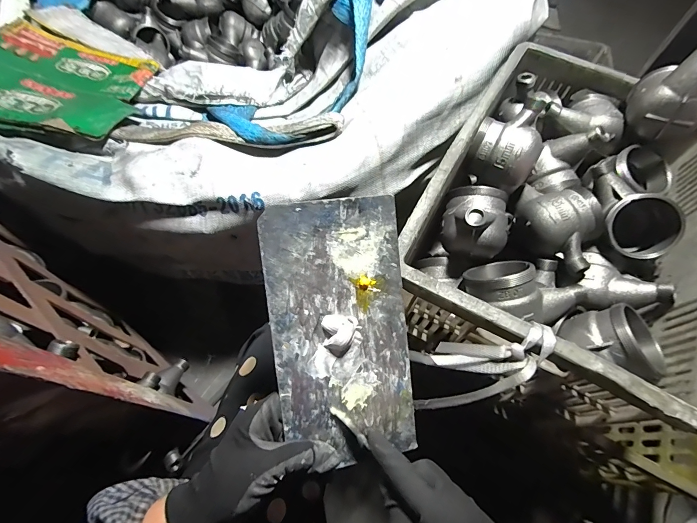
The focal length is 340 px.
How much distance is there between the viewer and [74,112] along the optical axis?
0.535 metres

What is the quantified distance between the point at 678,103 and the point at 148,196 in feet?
2.341

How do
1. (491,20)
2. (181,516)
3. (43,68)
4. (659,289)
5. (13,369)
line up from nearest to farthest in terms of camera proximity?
(13,369), (181,516), (659,289), (491,20), (43,68)

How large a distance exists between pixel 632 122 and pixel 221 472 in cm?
63.7

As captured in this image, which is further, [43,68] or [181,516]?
[43,68]

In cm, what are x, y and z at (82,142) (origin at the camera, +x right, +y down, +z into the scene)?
(-41.6, -18.6, 53.1)

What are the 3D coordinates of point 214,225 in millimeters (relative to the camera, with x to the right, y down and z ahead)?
(-200, -54, 508)

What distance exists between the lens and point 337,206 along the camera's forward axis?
0.953 ft

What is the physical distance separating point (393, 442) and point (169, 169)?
18.43 inches

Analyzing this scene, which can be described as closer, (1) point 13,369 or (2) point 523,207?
(1) point 13,369

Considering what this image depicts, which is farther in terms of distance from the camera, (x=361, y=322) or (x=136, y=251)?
(x=136, y=251)

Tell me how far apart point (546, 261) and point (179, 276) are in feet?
2.110

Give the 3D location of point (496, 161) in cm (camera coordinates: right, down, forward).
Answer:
(19.1, -12.9, 43.8)

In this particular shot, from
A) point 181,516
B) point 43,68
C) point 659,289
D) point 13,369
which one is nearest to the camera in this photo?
point 13,369

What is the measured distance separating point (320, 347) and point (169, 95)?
1.947ft

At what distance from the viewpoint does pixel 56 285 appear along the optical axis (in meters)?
0.541

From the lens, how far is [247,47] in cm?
88.9

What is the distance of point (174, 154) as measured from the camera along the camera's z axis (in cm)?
50.6

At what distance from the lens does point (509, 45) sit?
516 mm

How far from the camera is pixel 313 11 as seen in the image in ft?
1.850

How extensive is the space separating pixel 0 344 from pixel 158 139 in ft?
1.275

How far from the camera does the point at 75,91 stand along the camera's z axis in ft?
1.926

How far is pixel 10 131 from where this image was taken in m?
0.515
